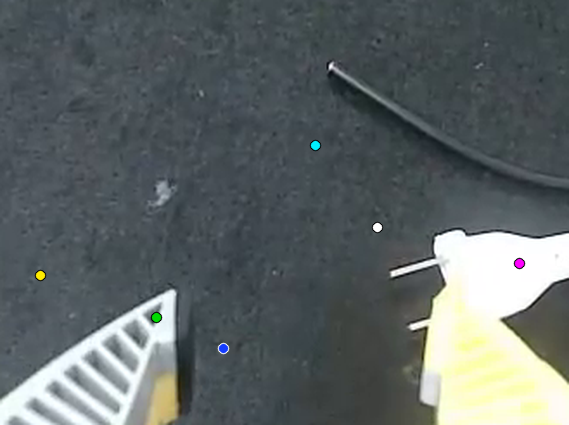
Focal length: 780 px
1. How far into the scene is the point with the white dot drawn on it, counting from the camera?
191 millimeters
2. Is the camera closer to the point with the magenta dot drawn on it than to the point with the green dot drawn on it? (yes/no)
no
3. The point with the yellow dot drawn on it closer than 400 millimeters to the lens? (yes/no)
yes
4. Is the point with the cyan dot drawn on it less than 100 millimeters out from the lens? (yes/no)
no
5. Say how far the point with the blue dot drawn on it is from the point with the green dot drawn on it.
63 millimeters
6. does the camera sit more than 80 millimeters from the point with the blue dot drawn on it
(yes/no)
yes
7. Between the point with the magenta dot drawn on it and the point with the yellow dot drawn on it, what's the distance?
110 millimeters
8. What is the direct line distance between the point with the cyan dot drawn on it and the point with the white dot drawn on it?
25 millimeters
